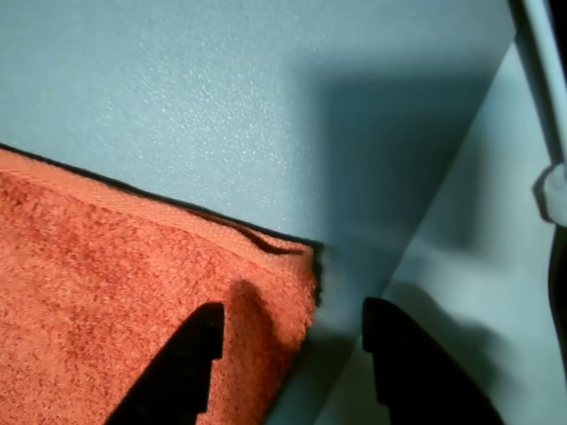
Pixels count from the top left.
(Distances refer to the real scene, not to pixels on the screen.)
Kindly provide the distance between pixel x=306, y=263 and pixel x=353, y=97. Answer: 4.3 centimeters
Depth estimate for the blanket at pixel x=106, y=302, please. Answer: 15.0 centimeters
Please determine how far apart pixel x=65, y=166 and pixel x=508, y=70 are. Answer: 11.4 centimeters
